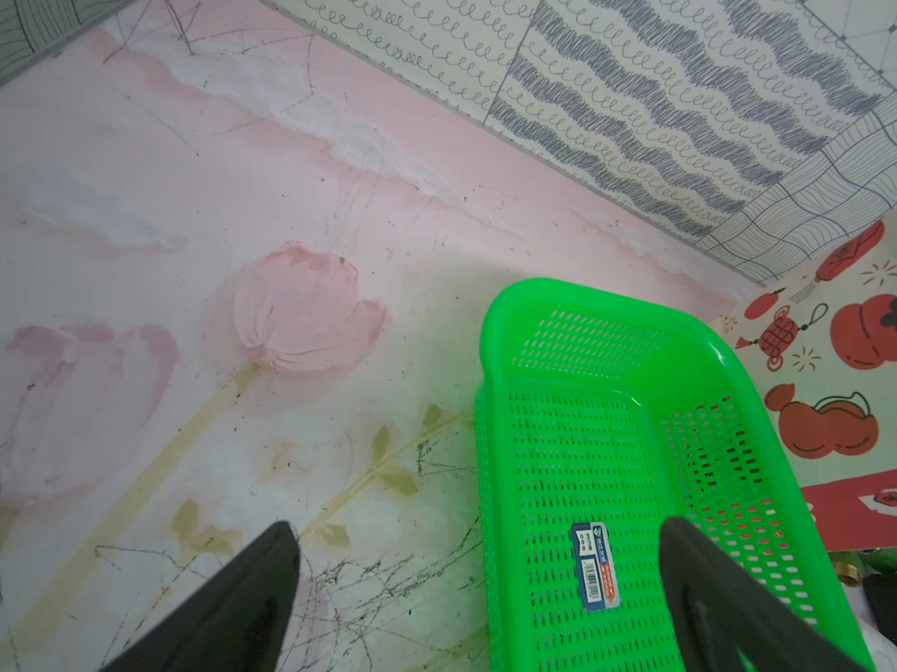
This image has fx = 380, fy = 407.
**Question:** side-to-side offset of the green basket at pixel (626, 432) from fingertips
I need it in inches. Answer in JSON. Count right as positive.
**Answer:** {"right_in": 5.7}

**Question:** How far is the green basket beyond where the jaws currently end, along the gripper axis (inches)? Answer in JSON.
**Answer:** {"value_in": 8.8}

